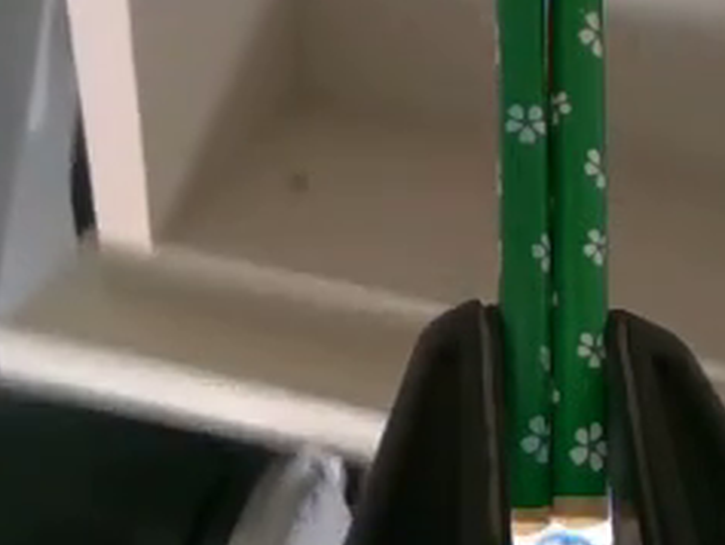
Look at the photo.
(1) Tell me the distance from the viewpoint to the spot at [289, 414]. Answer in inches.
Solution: about 11.6 in
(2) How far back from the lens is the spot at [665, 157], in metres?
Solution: about 0.395 m
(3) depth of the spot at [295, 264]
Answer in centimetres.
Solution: about 32.4 cm
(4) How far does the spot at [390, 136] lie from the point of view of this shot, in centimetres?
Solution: about 40.4 cm
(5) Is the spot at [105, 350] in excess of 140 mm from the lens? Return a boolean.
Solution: true
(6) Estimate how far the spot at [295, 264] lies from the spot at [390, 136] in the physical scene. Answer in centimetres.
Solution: about 10.0 cm
